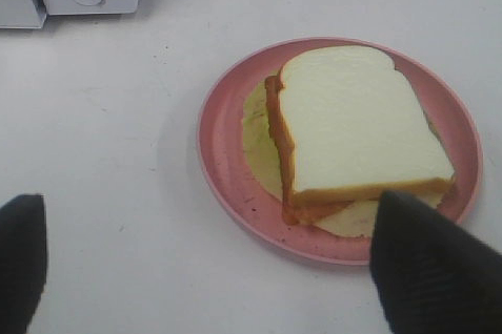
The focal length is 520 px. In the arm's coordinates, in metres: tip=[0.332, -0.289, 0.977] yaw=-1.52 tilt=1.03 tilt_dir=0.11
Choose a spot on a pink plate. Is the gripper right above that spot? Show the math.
Pink plate: pixel (247, 203)
Spot straight below the gripper: below the picture
Error right in the picture ~ 0.014 m
Error up in the picture ~ 0.127 m
Picture right, in the arm's axes = (cos(yaw), sin(yaw)) = (cos(-1.52), sin(-1.52)) = (0.051, -0.999)
Picture up, in the arm's axes = (-sin(yaw), cos(yaw)) = (0.999, 0.051)
Move = error right * picture right + error up * picture up = 0.014 * (0.051, -0.999) + 0.127 * (0.999, 0.051) = (0.128, -0.008) m
Goal = tip + move = (0.332, -0.289) + (0.128, -0.008) = (0.460, -0.297) m
Length of the move = sqrt(0.128**2 + (-0.008)**2) = 0.128 m
Lined up (within 0.02 m)? 0.128 >= 0.02, so no
